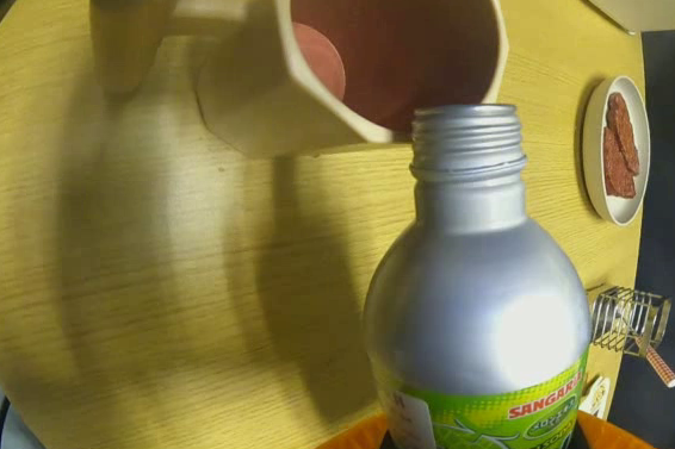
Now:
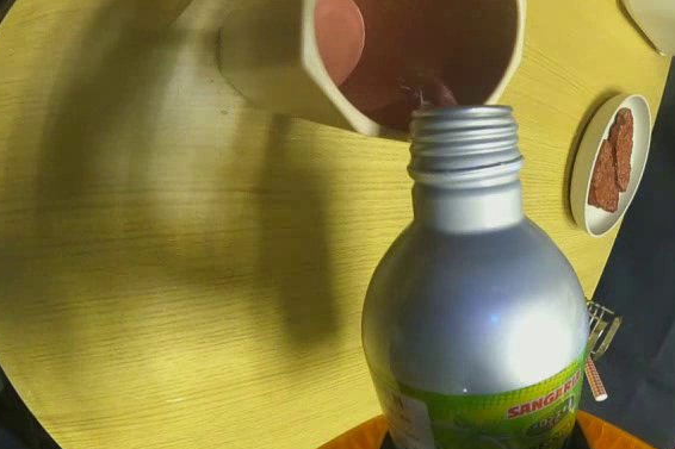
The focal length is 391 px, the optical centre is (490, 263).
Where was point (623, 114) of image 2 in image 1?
[614, 99]
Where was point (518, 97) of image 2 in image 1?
[511, 99]
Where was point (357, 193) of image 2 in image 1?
[377, 229]
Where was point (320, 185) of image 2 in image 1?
[336, 228]
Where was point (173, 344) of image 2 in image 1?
[227, 418]
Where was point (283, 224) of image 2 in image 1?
[311, 273]
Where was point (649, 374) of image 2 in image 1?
out of view
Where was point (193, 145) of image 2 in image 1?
[196, 210]
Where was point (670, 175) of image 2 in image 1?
out of view
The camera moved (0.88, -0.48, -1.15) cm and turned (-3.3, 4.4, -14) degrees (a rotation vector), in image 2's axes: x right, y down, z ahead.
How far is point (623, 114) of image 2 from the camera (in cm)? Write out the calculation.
Same point in image 1: (614, 99)
Lens distortion: too large to triangulate
Depth ≈ 43.6 cm
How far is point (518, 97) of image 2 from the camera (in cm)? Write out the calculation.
Same point in image 1: (511, 99)
Lens distortion: too large to triangulate
Depth ≈ 31.1 cm
